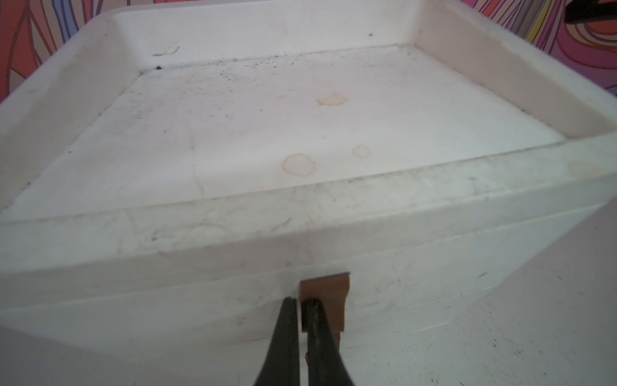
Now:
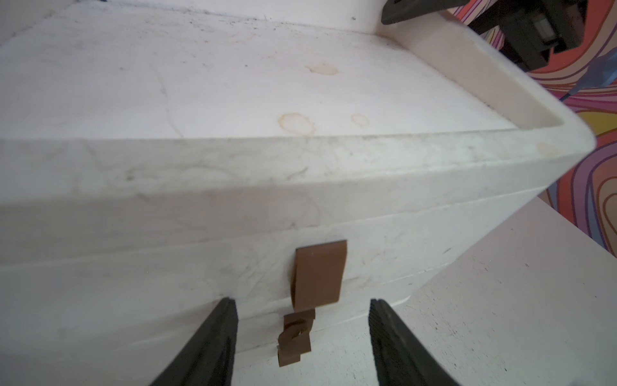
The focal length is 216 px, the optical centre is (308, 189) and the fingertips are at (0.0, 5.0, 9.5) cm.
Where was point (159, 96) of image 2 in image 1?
[188, 153]
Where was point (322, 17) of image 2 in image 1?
[340, 40]
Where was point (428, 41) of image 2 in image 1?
[452, 45]
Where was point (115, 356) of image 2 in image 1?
[176, 355]
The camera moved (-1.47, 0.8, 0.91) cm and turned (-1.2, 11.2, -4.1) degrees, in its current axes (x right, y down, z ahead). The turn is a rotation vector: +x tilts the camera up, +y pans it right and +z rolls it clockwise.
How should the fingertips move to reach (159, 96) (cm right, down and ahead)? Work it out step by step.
Same point in image 1: (188, 153)
Lens distortion: small, but non-square pixels can throw off triangulation
Estimated depth ≈ 8.4 cm
Right of the camera ≈ -5.9 cm
Down from the camera ≈ -3.4 cm
From the fingertips = (right, down, depth) - fingertips = (-5.9, -3.4, 8.4) - (0.0, 5.0, 9.5) = (-5.9, -8.4, -1.1) cm
Between the fingers? no
